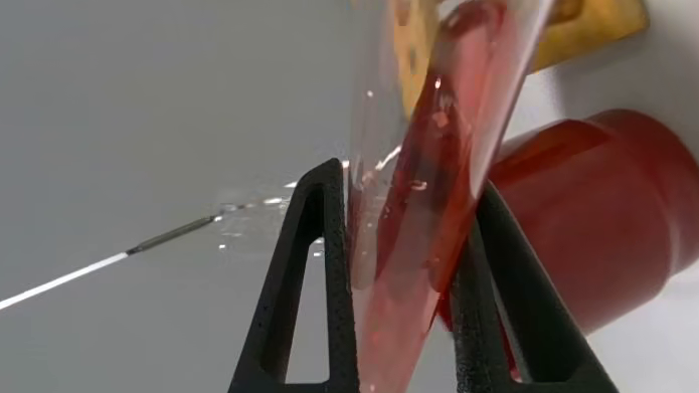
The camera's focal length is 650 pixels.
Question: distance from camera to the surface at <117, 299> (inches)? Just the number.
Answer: 15.5

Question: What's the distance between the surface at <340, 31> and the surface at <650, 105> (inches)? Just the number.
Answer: 9.3

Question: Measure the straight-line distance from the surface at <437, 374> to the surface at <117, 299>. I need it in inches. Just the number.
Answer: 8.6

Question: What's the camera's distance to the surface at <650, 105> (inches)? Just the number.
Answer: 9.6

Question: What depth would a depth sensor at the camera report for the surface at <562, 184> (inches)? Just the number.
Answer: 8.6

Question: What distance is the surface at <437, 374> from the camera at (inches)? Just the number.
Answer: 17.6

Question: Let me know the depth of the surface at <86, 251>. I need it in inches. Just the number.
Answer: 15.3

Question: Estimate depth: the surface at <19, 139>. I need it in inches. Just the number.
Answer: 14.9

